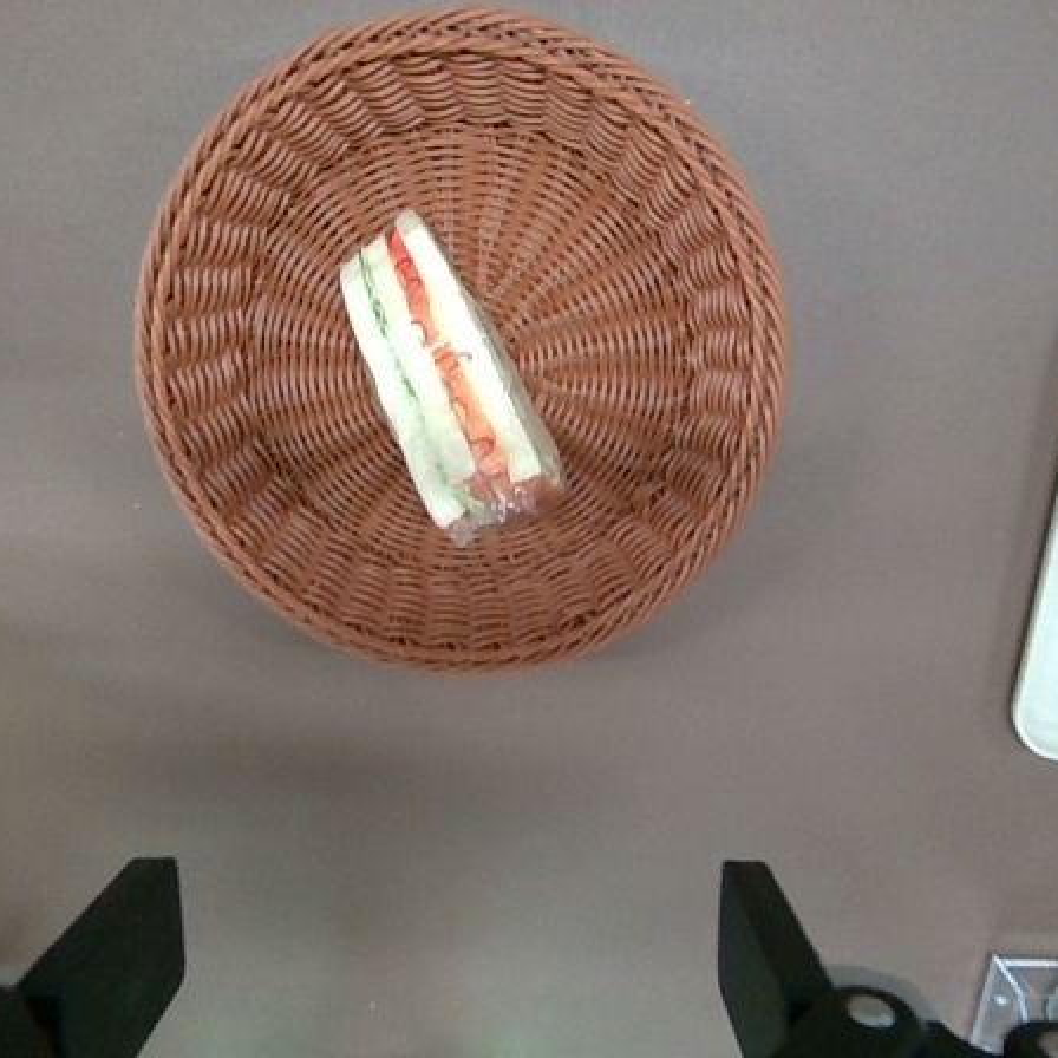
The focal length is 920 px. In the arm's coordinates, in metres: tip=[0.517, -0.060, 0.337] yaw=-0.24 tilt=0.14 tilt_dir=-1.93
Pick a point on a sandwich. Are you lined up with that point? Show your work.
Sandwich: at (452, 381)
Going straight down, the gripper lands at: (509, 484)
Offset right in the picture ≈ -0.020 m
Offset up in the picture ≈ 0.063 m
Picture right, in the arm's axes = (cos(yaw), sin(yaw)) = (cos(-0.24), sin(-0.24)) = (0.971, -0.238)
Picture up, in the arm's axes = (-sin(yaw), cos(yaw)) = (0.238, 0.971)
Move = offset right * picture right + offset up * picture up = -0.020 * (0.971, -0.238) + 0.063 * (0.238, 0.971) = (-0.004, 0.066) m
Goal = tip + move = (0.517, -0.060) + (-0.004, 0.066) = (0.513, 0.006) m
Length of the move = sqrt((-0.004)^2 + 0.066^2) = 0.066 m
Lined up (within 0.02 m)? 0.066 >= 0.02, so no
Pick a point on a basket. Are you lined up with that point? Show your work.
Basket: at (239, 506)
Going straight down, the gripper lands at: (509, 484)
Offset right in the picture ≈ -0.131 m
Offset up in the picture ≈ -0.002 m
Picture right, in the arm's axes = (cos(yaw), sin(yaw)) = (cos(-0.24), sin(-0.24)) = (0.971, -0.238)
Picture up, in the arm's axes = (-sin(yaw), cos(yaw)) = (0.238, 0.971)
Move = offset right * picture right + offset up * picture up = -0.131 * (0.971, -0.238) + (-0.002) * (0.238, 0.971) = (-0.128, 0.029) m
Goal = tip + move = (0.517, -0.060) + (-0.128, 0.029) = (0.389, -0.031) m
Length of the move = sqrt((-0.128)^2 + 0.029^2) = 0.131 m
Lined up (within 0.02 m)? 0.131 >= 0.02, so no
